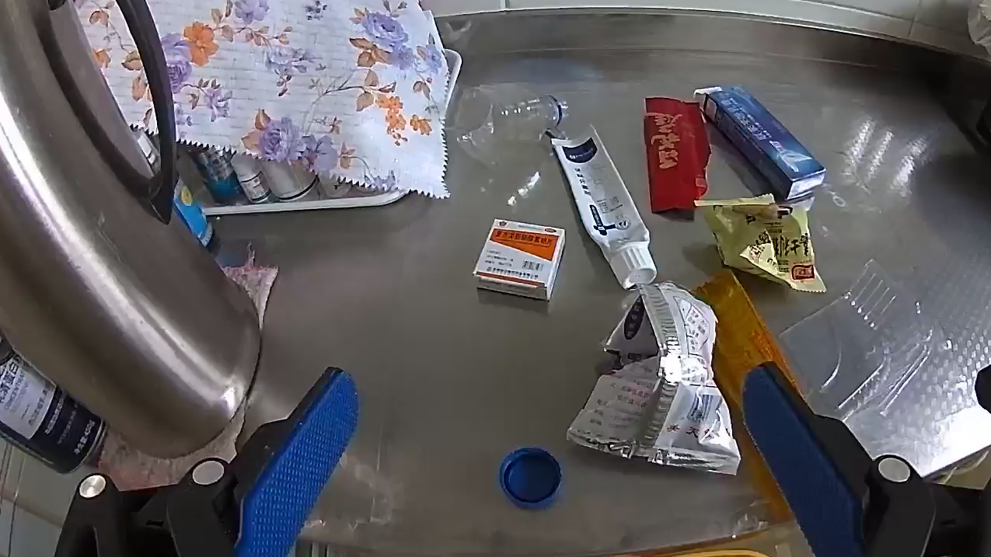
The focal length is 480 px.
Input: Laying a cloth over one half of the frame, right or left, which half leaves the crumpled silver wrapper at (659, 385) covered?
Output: right
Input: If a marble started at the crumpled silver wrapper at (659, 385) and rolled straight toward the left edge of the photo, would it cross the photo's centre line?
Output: yes
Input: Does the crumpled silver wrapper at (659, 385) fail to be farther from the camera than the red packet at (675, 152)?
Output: yes
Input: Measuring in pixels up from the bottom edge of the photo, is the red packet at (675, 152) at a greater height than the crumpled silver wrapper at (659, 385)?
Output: yes
